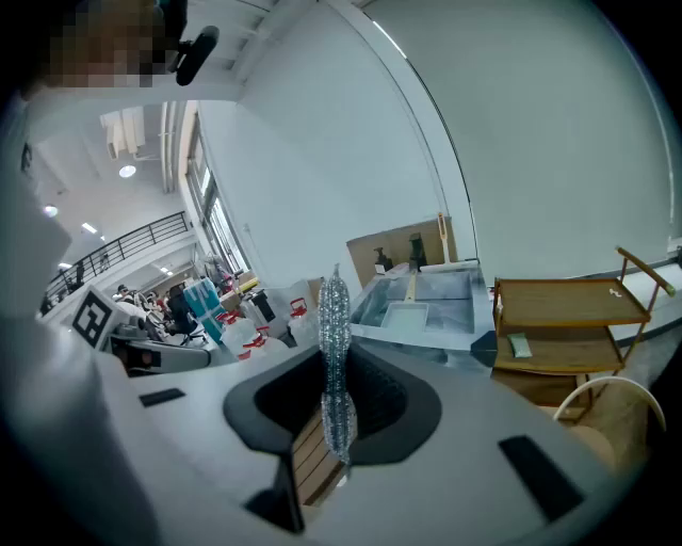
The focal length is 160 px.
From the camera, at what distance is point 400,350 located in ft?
1.290

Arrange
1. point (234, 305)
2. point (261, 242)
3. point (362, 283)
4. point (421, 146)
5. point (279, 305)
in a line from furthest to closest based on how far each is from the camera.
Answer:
point (234, 305)
point (261, 242)
point (279, 305)
point (362, 283)
point (421, 146)

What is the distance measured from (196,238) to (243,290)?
14.771 feet

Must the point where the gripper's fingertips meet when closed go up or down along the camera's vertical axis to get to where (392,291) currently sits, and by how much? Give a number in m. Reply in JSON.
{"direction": "down", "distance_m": 0.066}

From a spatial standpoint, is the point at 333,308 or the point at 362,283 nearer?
the point at 333,308

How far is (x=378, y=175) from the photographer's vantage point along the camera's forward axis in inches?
29.16

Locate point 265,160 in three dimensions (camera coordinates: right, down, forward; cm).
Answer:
(-62.7, -92.5, 115.8)

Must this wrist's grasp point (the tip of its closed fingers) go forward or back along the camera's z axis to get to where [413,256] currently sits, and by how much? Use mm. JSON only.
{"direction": "forward", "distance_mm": 518}

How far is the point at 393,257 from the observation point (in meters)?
0.859

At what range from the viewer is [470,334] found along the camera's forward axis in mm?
307

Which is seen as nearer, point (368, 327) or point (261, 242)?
point (368, 327)

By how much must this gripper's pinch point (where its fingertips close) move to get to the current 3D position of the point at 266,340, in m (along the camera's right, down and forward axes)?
(-0.431, 0.387, 0.773)

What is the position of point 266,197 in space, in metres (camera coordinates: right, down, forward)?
(-0.663, -0.649, 1.337)

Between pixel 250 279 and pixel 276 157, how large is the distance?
176.1 centimetres

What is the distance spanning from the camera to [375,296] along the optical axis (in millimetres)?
743

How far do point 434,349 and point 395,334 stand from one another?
112 mm

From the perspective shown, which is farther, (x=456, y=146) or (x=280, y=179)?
(x=280, y=179)

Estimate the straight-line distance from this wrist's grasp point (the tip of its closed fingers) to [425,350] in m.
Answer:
0.360

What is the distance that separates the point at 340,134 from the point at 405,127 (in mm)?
361

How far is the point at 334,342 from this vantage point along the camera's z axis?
0.316 ft

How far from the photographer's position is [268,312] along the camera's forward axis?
127.9 cm

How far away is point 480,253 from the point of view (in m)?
0.604

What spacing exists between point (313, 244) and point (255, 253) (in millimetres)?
1094

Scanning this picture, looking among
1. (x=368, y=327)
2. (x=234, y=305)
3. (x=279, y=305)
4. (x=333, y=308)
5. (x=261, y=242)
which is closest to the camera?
(x=333, y=308)

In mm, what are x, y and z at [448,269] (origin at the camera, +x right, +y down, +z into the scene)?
(462, 4, 605)

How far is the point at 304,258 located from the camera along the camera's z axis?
1.364 m

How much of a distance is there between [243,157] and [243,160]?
0.113 feet
